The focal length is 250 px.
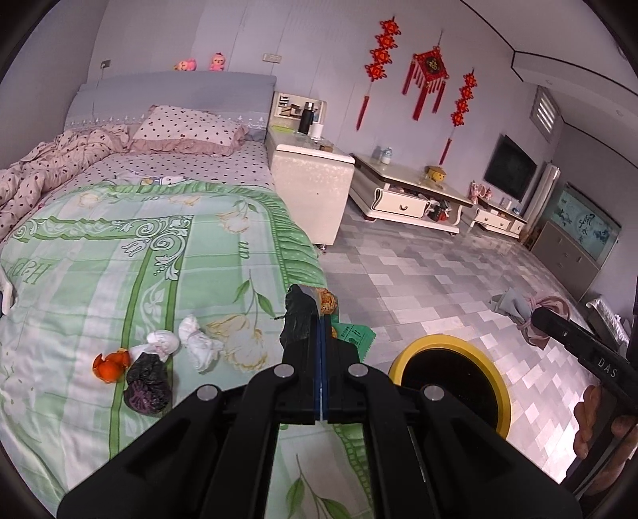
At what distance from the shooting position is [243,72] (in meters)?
1.627

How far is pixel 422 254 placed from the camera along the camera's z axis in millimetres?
1939

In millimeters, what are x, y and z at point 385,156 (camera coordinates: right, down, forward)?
(669, -1048, 2292)

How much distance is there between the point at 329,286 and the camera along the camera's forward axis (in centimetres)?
131.6

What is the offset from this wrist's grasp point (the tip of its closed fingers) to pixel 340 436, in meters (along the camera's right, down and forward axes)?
(0.027, 0.198, 0.130)

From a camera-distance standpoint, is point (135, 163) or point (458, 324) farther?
point (458, 324)

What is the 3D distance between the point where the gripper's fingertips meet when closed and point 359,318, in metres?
1.086

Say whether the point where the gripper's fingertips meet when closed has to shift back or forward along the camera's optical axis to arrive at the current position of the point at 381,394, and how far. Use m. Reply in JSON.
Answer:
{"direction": "back", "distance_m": 0.063}

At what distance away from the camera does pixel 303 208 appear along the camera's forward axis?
135.2 cm

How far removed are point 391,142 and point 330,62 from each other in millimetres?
1102

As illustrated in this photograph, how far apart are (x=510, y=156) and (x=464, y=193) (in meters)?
1.223

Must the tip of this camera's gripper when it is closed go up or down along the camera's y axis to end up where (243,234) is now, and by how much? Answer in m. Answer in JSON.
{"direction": "up", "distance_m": 0.096}

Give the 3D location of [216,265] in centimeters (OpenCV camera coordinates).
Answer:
(-21.4, 1.3, 47.5)

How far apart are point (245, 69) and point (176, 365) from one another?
230.5 centimetres

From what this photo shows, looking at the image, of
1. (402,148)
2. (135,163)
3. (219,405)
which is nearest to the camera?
(219,405)

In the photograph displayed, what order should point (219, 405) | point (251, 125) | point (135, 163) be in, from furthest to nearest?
point (251, 125)
point (135, 163)
point (219, 405)

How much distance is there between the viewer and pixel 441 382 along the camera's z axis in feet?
1.434

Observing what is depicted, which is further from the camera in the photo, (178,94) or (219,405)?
(178,94)

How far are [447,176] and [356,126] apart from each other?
1509 mm

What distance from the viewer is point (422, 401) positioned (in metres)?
0.064

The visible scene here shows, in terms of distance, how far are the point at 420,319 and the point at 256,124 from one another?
1771 mm

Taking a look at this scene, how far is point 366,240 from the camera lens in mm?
1853

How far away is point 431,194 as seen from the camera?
6.931ft

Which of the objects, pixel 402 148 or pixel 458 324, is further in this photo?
pixel 402 148

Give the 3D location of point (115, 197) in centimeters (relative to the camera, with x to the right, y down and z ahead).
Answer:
(-69.6, -21.0, 59.3)

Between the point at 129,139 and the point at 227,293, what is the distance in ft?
5.141

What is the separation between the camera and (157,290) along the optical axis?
1.282 ft
